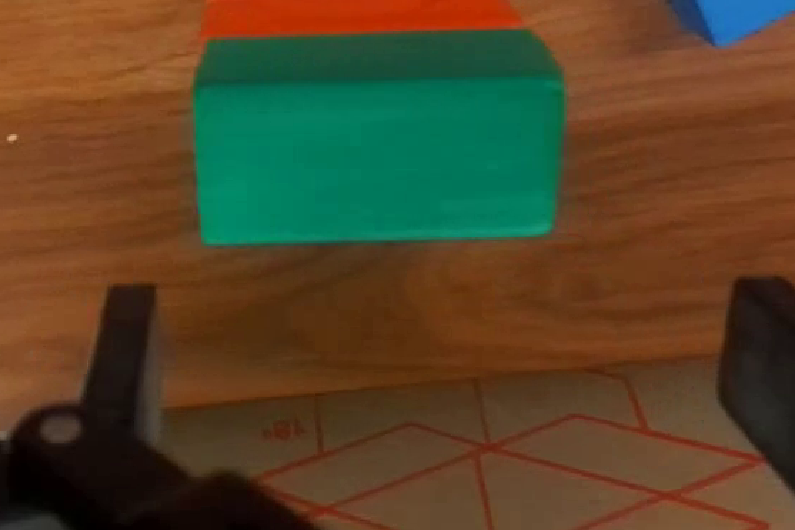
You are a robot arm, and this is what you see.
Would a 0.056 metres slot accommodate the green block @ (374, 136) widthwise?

Yes

